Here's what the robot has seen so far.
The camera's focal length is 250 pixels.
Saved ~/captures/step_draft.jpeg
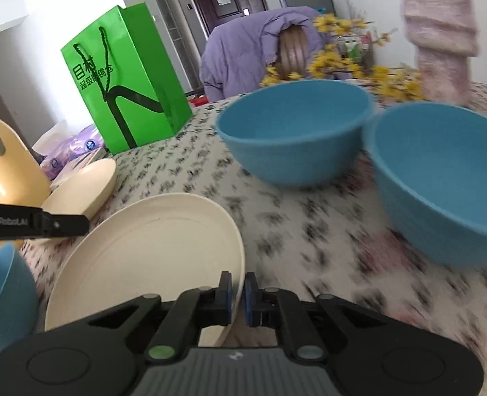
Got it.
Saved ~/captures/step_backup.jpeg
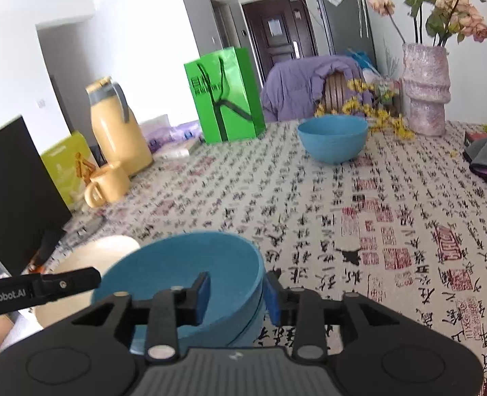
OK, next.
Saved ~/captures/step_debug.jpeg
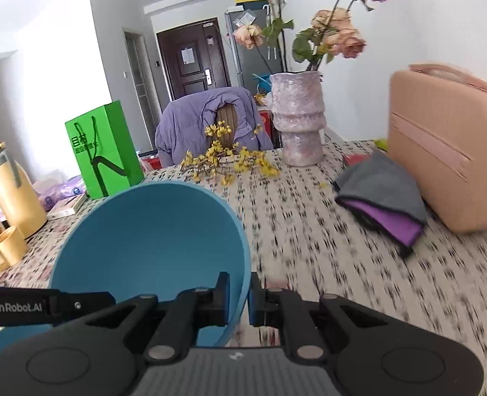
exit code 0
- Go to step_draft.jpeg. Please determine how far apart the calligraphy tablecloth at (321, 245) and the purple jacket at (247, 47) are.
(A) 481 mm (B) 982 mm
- B
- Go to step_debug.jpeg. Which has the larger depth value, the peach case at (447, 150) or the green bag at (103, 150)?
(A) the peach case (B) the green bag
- B
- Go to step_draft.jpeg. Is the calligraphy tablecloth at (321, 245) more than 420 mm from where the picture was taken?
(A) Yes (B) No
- B
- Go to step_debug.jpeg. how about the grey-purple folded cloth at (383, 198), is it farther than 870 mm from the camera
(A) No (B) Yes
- A
